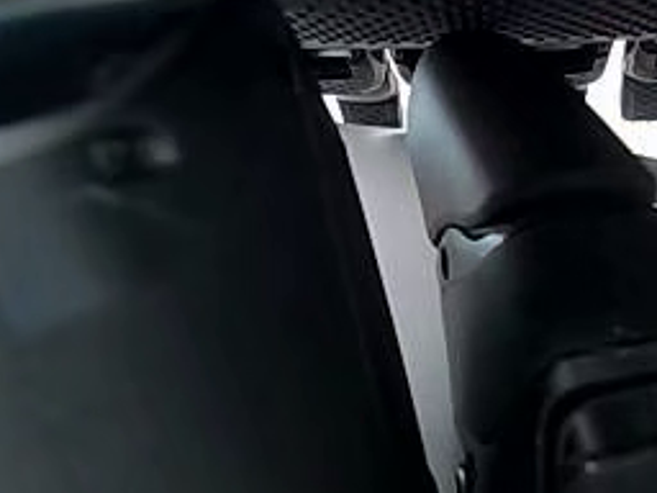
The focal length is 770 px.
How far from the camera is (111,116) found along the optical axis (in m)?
0.053

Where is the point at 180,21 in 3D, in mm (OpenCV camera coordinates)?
(-9, -15, 56)

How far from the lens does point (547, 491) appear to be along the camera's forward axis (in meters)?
0.065

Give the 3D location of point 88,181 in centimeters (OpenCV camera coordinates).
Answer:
(-1.4, -0.4, 5.3)

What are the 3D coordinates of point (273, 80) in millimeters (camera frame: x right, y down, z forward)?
(-4, -12, 60)

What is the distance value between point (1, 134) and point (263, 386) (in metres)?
0.023

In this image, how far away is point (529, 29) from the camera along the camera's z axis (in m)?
0.086

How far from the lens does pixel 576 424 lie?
6.3 cm

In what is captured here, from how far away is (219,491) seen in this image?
0.057 meters

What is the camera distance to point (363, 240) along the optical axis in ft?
0.232

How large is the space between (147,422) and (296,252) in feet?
0.050

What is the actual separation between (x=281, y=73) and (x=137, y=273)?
0.018m

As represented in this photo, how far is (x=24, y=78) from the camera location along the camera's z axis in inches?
2.20

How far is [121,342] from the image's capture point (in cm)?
5.5

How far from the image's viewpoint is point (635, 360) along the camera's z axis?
6.3cm

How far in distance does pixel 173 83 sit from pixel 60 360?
0.019 meters
